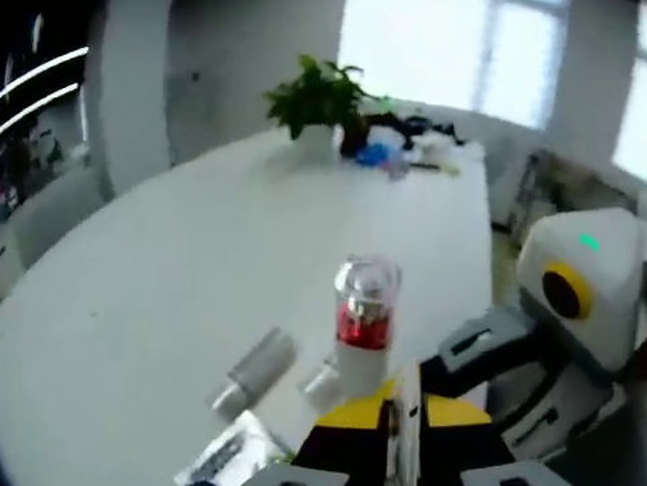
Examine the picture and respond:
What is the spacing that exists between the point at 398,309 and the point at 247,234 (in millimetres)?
325

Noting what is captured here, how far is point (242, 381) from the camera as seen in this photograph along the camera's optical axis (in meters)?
0.254

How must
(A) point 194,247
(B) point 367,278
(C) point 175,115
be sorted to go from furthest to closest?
(C) point 175,115, (A) point 194,247, (B) point 367,278

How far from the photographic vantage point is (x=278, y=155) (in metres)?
1.023

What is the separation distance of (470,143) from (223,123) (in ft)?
7.376

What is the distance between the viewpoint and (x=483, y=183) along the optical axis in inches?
32.17

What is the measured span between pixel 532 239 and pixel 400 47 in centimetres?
221.3

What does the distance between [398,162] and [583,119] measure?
70.45 inches

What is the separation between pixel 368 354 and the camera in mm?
178

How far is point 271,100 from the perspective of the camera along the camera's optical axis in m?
0.895

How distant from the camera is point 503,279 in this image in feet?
5.032

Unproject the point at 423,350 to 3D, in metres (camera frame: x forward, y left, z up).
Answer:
(0.304, -0.116, -0.127)

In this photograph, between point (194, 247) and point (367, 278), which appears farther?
point (194, 247)

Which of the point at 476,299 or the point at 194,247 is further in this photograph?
the point at 194,247

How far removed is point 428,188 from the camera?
743 mm

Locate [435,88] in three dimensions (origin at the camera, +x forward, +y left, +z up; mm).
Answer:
(1768, -743, 1170)

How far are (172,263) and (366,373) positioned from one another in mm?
426

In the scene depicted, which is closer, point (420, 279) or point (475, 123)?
point (420, 279)

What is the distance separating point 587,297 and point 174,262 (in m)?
0.557

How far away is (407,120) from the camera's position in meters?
1.280

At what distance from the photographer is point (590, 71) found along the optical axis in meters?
1.058

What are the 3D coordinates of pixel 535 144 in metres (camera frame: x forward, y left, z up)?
(1.598, -1.505, 0.803)

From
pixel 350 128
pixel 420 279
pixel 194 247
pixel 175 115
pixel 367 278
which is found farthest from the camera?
pixel 175 115
